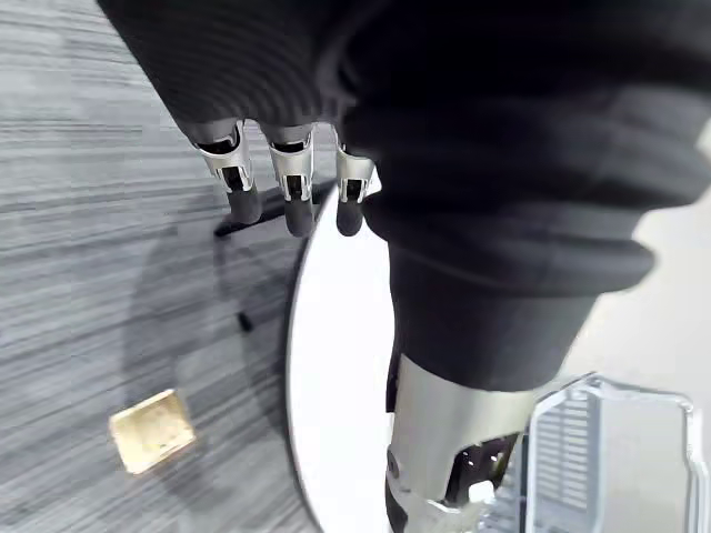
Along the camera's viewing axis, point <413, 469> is 0.08 meters out.
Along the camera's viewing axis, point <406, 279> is 0.07 meters out.
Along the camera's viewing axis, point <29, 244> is 0.55 meters out.
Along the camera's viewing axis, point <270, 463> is 0.78 meters out.
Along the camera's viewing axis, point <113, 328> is 0.61 meters out.
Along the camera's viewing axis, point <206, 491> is 0.68 meters out.
